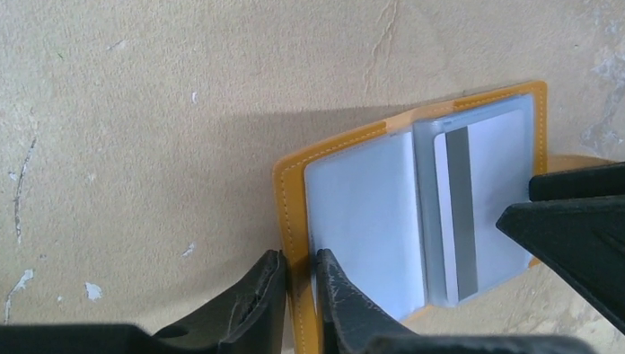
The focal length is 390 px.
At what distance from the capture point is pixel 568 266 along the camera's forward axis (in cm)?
15.0

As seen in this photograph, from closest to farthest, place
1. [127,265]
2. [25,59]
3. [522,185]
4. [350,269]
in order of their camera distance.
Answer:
[25,59] → [127,265] → [350,269] → [522,185]

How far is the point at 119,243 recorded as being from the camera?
14.2 centimetres

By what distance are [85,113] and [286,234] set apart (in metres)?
0.083

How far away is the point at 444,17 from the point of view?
16.9cm

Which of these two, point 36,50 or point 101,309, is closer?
point 36,50

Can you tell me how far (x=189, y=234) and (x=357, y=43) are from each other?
0.101 m

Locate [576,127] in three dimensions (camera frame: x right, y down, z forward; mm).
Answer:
(147, -28, 211)

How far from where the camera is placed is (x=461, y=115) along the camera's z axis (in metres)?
0.171

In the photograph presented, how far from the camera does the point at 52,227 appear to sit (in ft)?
0.439

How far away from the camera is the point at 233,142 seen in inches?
5.87

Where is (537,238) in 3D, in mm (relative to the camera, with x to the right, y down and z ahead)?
(93, 25, 155)

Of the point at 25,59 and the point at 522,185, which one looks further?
the point at 522,185

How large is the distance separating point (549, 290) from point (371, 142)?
16.4 cm

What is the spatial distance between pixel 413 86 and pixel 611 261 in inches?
4.04

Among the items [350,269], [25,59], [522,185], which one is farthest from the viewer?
[522,185]

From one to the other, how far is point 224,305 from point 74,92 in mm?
91

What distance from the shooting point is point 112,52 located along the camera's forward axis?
5.13 inches

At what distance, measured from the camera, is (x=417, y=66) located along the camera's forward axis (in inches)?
6.67

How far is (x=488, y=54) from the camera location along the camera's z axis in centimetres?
18.1

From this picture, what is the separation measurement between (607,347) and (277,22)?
1.036 feet

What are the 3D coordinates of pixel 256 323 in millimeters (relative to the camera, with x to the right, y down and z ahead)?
(-11, 29, 77)

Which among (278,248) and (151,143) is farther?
(278,248)
